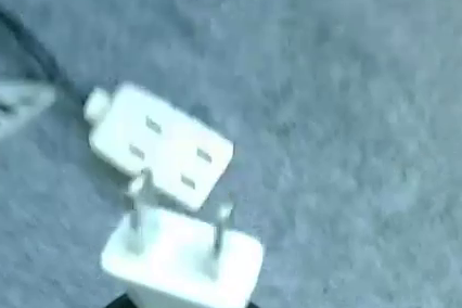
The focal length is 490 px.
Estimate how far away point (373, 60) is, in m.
0.197
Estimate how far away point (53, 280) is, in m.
0.212
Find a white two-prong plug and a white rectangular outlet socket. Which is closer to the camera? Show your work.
White two-prong plug: at (183, 269), depth ≈ 9.8 cm
White rectangular outlet socket: at (162, 149), depth ≈ 18.5 cm
Compare the depths: 9.8 < 18.5
Answer: white two-prong plug
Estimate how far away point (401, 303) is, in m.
0.218
